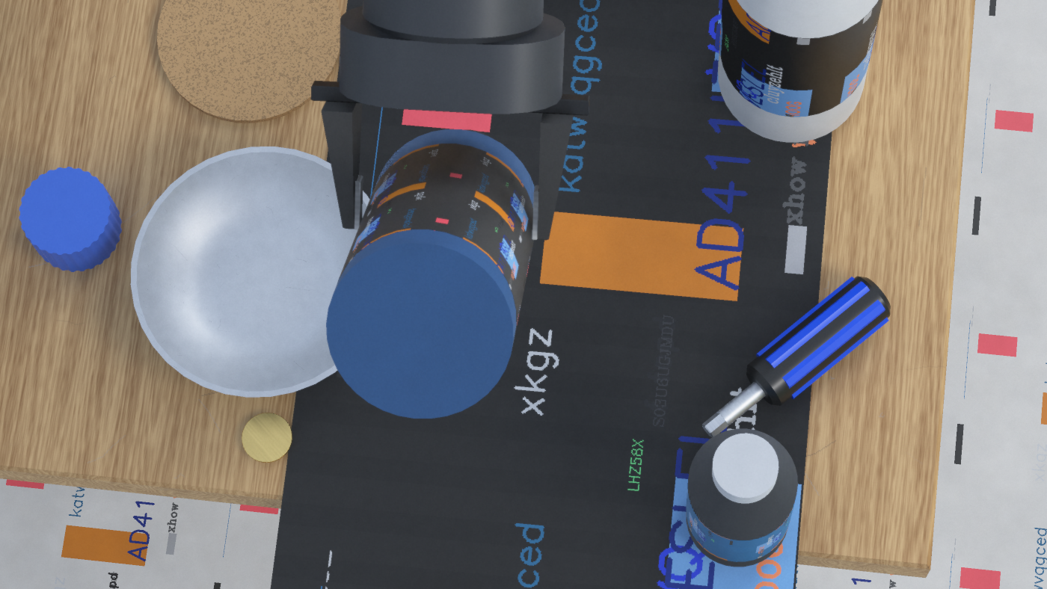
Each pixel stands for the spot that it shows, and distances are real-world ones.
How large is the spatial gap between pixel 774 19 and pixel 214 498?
0.382m

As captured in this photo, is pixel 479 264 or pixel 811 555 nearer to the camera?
pixel 479 264

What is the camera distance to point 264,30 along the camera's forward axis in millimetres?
1444

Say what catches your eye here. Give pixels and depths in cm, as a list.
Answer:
- cap [70, 219]: 139.2 cm
- screwdriver [808, 348]: 136.1 cm

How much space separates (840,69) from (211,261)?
0.336 metres

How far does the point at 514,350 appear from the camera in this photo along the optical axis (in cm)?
139.5

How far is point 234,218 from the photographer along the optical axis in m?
1.414

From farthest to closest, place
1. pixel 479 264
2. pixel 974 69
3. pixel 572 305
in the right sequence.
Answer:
pixel 974 69 → pixel 572 305 → pixel 479 264

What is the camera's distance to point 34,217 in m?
1.393

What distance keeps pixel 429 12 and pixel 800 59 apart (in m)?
0.335

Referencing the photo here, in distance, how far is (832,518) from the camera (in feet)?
4.480

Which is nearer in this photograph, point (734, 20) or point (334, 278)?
point (734, 20)

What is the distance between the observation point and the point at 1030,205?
7.596 feet

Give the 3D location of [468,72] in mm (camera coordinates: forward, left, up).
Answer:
(1020, 20, 82)

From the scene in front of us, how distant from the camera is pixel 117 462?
1.389 meters

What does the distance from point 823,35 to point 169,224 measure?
35.3cm

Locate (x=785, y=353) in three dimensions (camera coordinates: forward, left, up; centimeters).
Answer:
(135.9, -12.9, -2.9)

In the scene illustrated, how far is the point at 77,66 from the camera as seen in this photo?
57.01 inches
